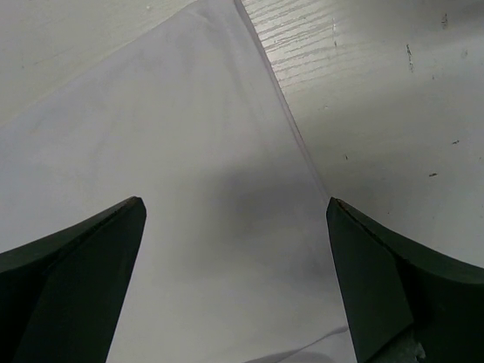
(1) Lateral offset, tool tip to the cloth @ 180,124?
Solution: left 37 mm
(2) How much more forward travel do the fingers need to be level with the cloth @ 180,124?
Solution: 74 mm
